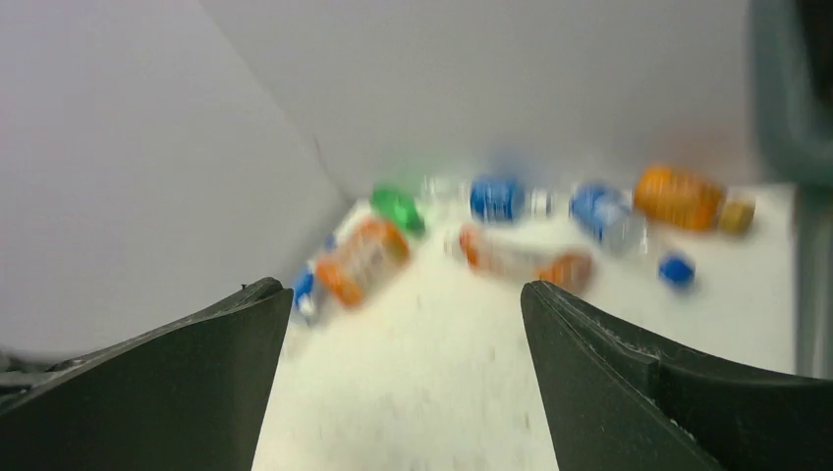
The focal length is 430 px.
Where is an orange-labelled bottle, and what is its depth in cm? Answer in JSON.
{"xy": [678, 198], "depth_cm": 48.0}
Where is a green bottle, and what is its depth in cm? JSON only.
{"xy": [391, 201], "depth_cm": 78.4}
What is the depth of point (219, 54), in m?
0.74
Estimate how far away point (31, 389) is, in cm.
5.0
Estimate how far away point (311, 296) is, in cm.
69.7
